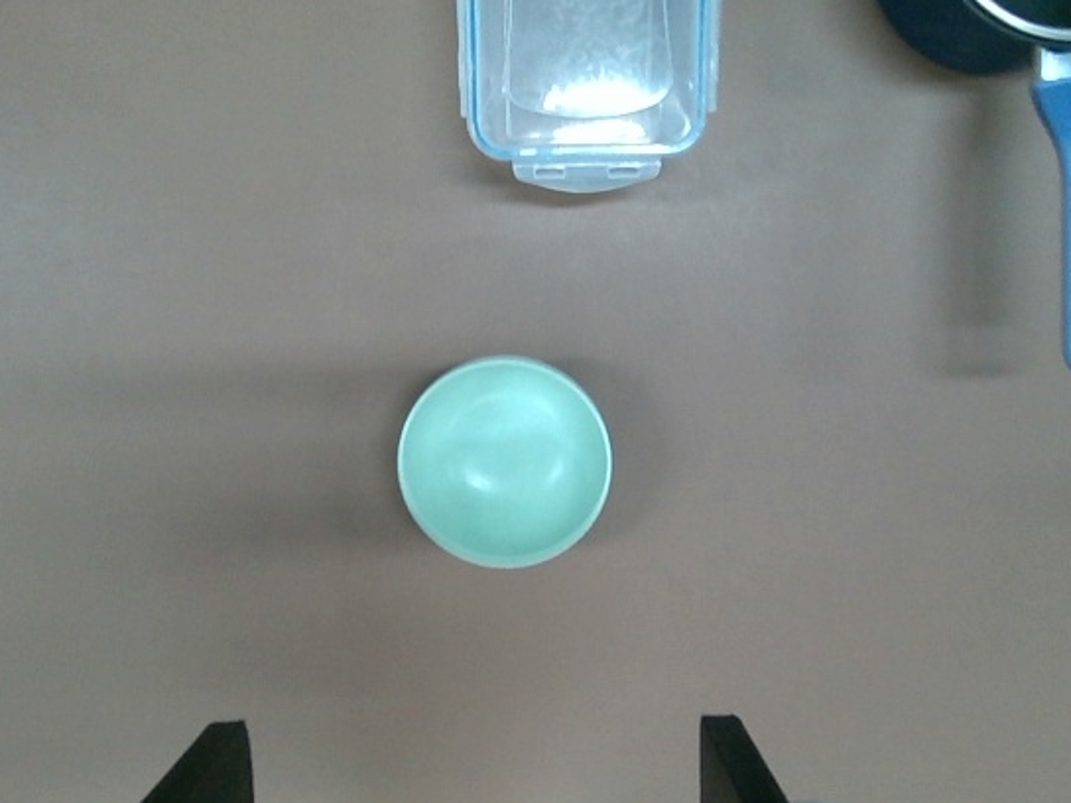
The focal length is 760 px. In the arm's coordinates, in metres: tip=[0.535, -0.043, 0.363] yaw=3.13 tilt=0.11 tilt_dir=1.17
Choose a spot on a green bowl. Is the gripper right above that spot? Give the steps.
Green bowl: pixel (504, 461)
Spot straight below the gripper: (527, 427)
Error right in the image ≈ -0.016 m
Error up in the image ≈ -0.023 m
Image right, in the arm's axes = (cos(yaw), sin(yaw)) = (cos(3.13), sin(3.13)) = (-1.000, 0.012)
Image up, in the arm's axes = (-sin(yaw), cos(yaw)) = (-0.012, -1.000)
Move = error right × image right + error up × image up = -0.016 × (-1.000, 0.012) + (-0.023) × (-0.012, -1.000) = (0.016, 0.023) m
Target = tip + move = (0.535, -0.043) + (0.016, 0.023) = (0.551, -0.020) m
Length of the move = √(0.016² + 0.023²) = 0.028 m
Lined up (within 0.02 m)? 0.028 ≥ 0.02, so no
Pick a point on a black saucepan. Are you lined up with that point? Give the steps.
Black saucepan: pixel (1024, 18)
Spot straight below the gripper: (527, 427)
Error right in the image ≈ 0.260 m
Error up in the image ≈ 0.226 m
Image right, in the arm's axes = (cos(yaw), sin(yaw)) = (cos(3.13), sin(3.13)) = (-1.000, 0.012)
Image up, in the arm's axes = (-sin(yaw), cos(yaw)) = (-0.012, -1.000)
Move = error right × image right + error up × image up = 0.260 × (-1.000, 0.012) + 0.226 × (-0.012, -1.000) = (-0.263, -0.223) m
Target = tip + move = (0.535, -0.043) + (-0.263, -0.223) = (0.272, -0.266) m
Length of the move = √((-0.263)² + (-0.223)²) = 0.345 m
Lined up (within 0.02 m)? 0.345 ≥ 0.02, so no
